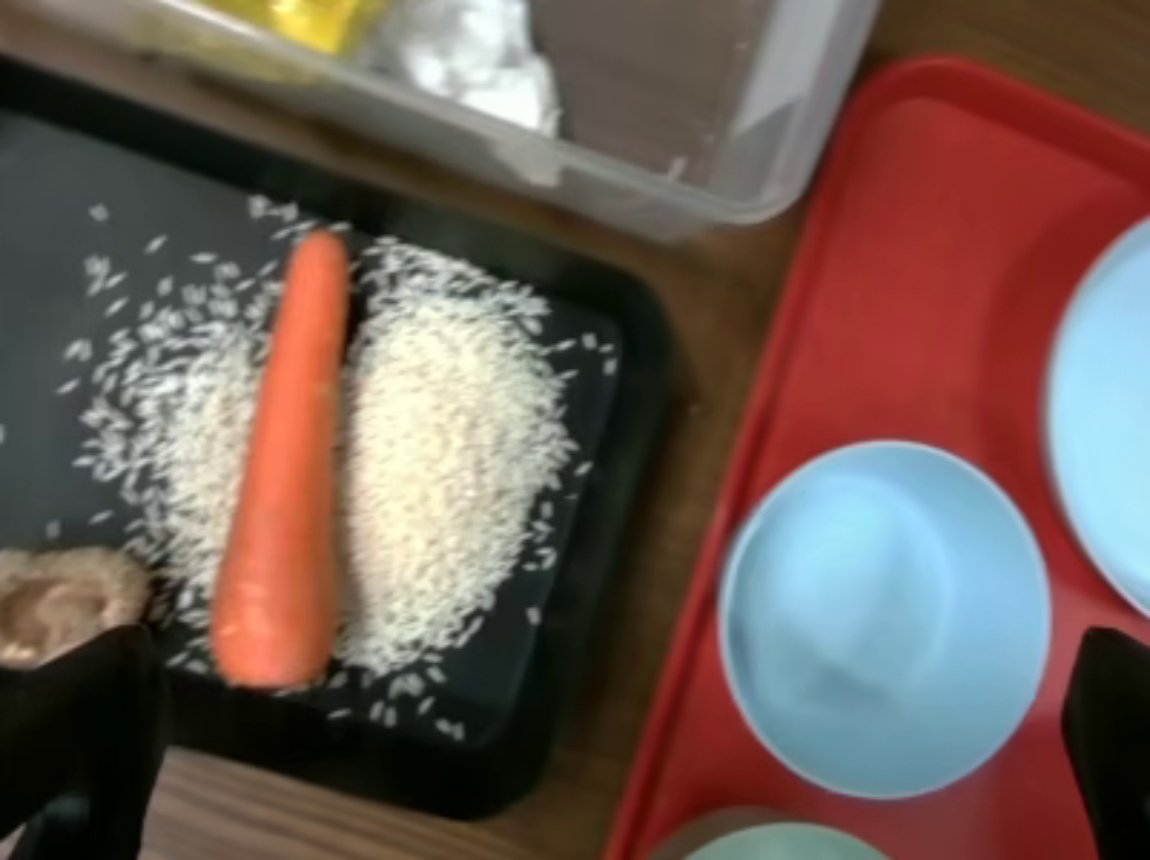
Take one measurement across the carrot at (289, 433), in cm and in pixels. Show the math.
Physical span ≈ 14.5 cm
Edges: (269, 685), (306, 239)
Apparent span = √((306 - 269)² + (685 - 239)²) = 448 px
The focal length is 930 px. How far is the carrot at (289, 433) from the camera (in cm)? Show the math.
Depth = focal length · physical span / apparent span = 930 · 14.5 / 448 = 30.1 cm
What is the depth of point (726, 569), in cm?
31.7
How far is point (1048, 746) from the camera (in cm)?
37.0
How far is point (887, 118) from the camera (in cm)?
38.3
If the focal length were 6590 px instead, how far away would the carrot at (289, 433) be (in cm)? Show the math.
Depth = focal length · physical span / apparent span = 6590 · 14.5 / 448 = 213.3 cm
